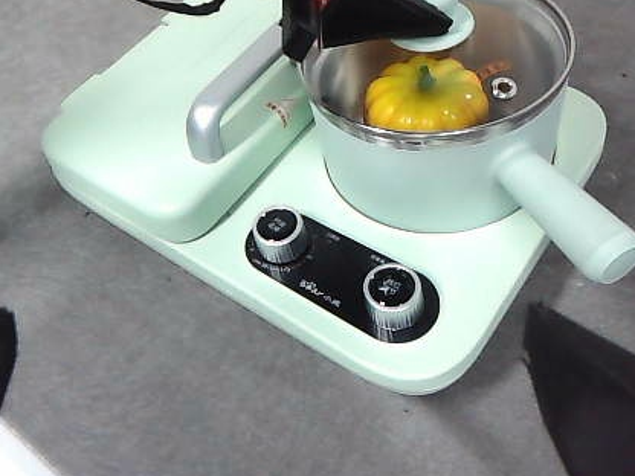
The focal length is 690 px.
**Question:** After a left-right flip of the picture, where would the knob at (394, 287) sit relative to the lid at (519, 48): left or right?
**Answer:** right

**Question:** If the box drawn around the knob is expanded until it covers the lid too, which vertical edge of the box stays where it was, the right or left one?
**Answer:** left

